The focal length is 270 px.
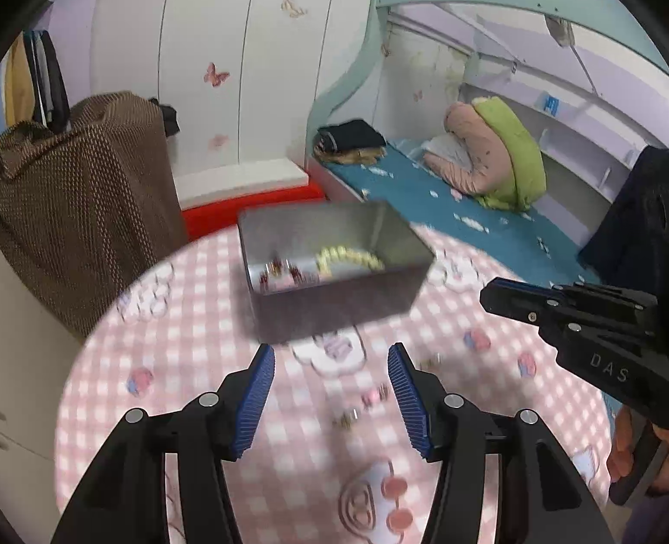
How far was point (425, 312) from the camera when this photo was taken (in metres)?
0.250

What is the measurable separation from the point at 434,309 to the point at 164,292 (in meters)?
0.272

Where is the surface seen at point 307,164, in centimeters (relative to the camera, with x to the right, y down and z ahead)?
(-15.4, -61.5, 144.2)

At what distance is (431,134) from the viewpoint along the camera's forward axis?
66.96 inches

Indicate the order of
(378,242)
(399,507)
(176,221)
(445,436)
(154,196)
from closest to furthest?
(445,436) → (399,507) → (378,242) → (154,196) → (176,221)

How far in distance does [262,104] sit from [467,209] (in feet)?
3.701

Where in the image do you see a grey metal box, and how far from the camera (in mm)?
(332, 291), 181 mm

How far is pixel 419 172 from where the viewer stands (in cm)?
135.4

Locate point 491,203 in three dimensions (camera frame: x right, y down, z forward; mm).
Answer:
(812, -360, 1179)

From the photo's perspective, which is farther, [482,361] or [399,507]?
[482,361]

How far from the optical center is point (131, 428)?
5.2cm

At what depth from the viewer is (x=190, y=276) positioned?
247 millimetres

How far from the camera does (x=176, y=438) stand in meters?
0.058

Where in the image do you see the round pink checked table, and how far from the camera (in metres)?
(203,339), 0.199 metres

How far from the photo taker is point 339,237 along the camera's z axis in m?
0.275

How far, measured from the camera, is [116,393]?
0.145 meters

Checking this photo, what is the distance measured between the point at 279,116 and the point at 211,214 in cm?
65.1

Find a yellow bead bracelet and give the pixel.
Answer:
(350,257)

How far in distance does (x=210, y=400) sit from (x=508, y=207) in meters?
1.554

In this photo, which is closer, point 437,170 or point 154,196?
point 154,196
